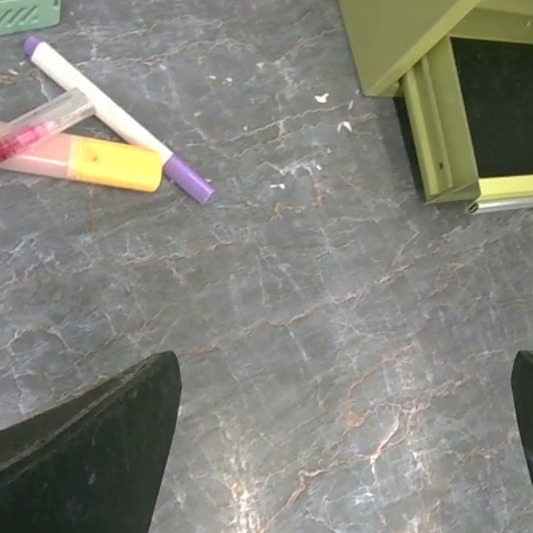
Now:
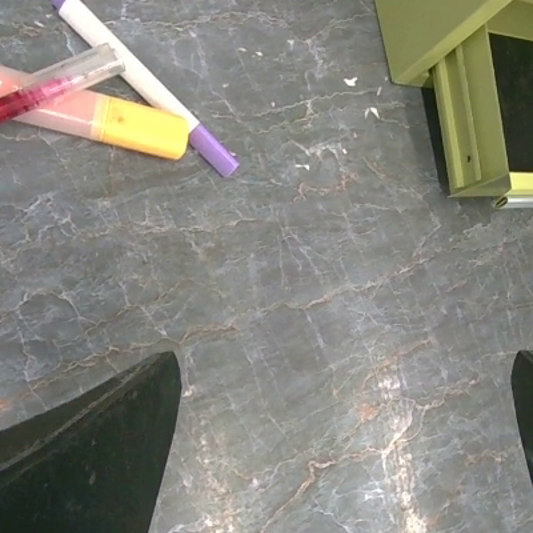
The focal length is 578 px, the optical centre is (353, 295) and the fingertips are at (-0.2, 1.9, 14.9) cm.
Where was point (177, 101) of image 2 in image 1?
[150, 135]
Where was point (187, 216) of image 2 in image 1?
[166, 244]
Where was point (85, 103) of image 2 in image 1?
[61, 145]
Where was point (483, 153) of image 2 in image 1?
[453, 161]
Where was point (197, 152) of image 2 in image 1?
[173, 182]
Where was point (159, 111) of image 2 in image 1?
[132, 146]
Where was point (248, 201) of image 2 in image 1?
[226, 225]
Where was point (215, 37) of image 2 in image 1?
[185, 68]
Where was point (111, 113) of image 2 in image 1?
[86, 154]
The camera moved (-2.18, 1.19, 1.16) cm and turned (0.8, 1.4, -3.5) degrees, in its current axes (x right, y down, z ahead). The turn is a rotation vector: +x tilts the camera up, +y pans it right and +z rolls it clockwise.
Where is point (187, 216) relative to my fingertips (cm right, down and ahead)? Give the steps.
Same point in image 1: (166, 244)
Lens distortion: small
Without the rotation = (166, 244) rotated by (-0.8, -1.4, 3.5) degrees = (154, 240)
Parallax in x = 154 - 187 = -33 px
Pixels from centre = 154 - 353 = -199 px
Depth = (focal length * move right - pixels from centre * move ahead) / parallax = (578 * (-2.18) - (-199) * 1.16) / (-33) = (-1260.04 - (-230.84)) / (-33) = -1029.2 / (-33) = 31.2 cm
Right of the camera = (x - centre x) * depth / focal length = (187 - 353) * 31.2 / 578 = -9.0 cm
Down from the camera = (y - centre y) * depth / focal length = (216 - 295) * 31.2 / 578 = -4.3 cm
Offset = (right, down, depth) - fingertips = (-9.0, -4.3, 31.2) - (-0.2, 1.9, 14.9) = (-8.8, -6.2, 16.3) cm
Is that point where the fingertips would close? no
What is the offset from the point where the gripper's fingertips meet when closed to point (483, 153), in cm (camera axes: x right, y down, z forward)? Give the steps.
Same point in image 1: (453, 161)
Lens distortion: small
Without the rotation = (453, 161) rotated by (-0.8, -1.4, 3.5) degrees = (446, 176)
Parallax in x = 446 - 483 = -37 px
Pixels from centre = 446 - 353 = 93 px
Depth = (focal length * move right - pixels from centre * move ahead) / parallax = (578 * (-2.18) - 93 * 1.16) / (-37) = (-1260.04 - 107.88) / (-37) = -1367.92 / (-37) = 37.0 cm
Right of the camera = (x - centre x) * depth / focal length = (483 - 353) * 37.0 / 578 = 8.3 cm
Down from the camera = (y - centre y) * depth / focal length = (153 - 295) * 37.0 / 578 = -9.1 cm
Offset = (right, down, depth) - fingertips = (8.3, -9.1, 37.0) - (-0.2, 1.9, 14.9) = (8.5, -11.0, 22.1) cm
Is that point where the fingertips would close? no
